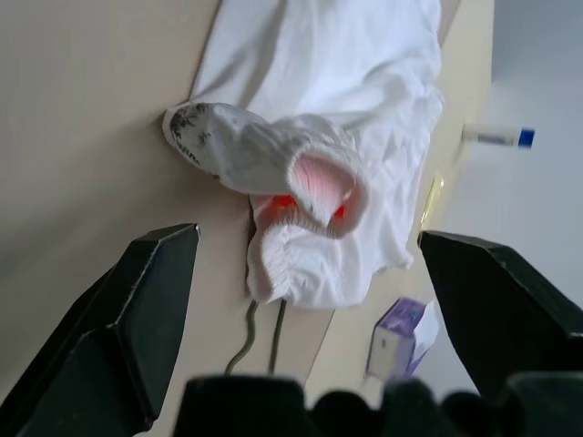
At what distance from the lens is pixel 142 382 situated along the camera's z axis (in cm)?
6.2

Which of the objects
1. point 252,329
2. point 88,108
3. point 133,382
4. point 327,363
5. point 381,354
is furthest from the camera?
point 381,354

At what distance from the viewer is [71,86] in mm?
120

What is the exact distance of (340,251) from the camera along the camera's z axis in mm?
295

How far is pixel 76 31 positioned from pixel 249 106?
81 millimetres

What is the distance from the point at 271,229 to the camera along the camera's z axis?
20.9 centimetres

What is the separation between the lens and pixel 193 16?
0.494 feet

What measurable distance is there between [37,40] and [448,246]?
0.13m

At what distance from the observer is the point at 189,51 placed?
15.3 centimetres

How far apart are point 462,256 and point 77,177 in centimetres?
12.6

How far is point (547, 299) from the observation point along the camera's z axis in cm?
6.1

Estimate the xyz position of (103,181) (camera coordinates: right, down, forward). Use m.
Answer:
(-0.069, -0.013, 0.136)

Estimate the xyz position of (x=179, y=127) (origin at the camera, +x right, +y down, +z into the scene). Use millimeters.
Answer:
(-44, -37, 148)

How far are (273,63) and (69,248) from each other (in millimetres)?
132

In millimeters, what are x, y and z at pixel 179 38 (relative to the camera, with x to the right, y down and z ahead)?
(-44, -73, 148)

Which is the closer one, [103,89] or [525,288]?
[525,288]

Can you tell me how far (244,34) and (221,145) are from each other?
6.7cm

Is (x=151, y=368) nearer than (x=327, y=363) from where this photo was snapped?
Yes

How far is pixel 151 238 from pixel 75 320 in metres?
0.02

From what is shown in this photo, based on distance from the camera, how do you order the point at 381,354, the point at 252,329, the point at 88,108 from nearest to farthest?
the point at 88,108
the point at 252,329
the point at 381,354

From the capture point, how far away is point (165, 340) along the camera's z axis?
7.3 centimetres

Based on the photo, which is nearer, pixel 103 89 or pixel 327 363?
pixel 103 89

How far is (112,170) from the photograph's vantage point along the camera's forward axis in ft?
0.45
